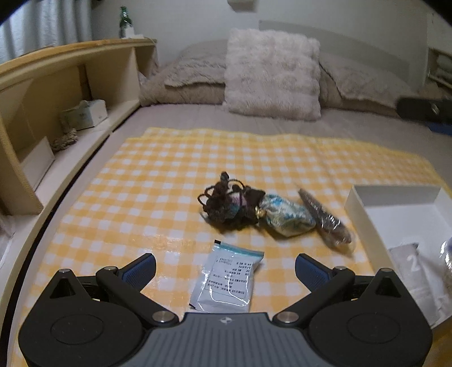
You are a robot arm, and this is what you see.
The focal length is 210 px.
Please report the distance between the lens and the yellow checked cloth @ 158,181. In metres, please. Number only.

0.388

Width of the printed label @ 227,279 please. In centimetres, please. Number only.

4.4

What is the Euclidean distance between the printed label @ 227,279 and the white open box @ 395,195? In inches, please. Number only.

14.6

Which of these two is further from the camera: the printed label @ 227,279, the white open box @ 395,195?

white open box

